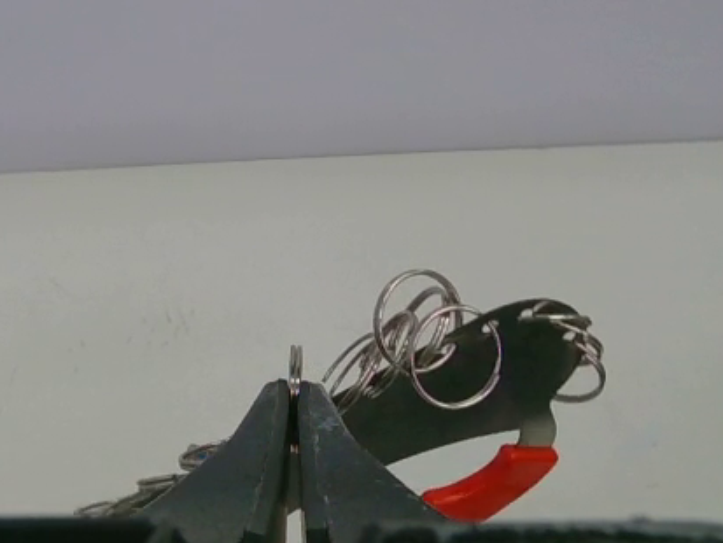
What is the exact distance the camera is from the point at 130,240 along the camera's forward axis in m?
0.61

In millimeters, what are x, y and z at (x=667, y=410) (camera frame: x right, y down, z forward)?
(234, 108, 541)

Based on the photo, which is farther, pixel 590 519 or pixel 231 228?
pixel 231 228

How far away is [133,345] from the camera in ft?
1.70

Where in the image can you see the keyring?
[293,358]

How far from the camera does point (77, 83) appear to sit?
2.062ft

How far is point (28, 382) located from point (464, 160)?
19.85 inches

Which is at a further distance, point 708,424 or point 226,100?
point 226,100

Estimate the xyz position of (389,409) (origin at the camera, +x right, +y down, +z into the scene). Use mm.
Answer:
(6, 32, 157)

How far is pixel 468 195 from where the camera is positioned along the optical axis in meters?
0.73

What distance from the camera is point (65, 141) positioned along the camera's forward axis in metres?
0.66

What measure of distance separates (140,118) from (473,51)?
34.2 cm

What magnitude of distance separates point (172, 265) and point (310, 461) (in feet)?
1.71

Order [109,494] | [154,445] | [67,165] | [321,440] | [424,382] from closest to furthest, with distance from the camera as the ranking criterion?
[321,440] → [424,382] → [109,494] → [154,445] → [67,165]

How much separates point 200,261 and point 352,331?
0.15 m

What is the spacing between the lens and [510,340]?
157 mm

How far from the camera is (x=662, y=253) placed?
692mm

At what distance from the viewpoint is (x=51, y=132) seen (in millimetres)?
653
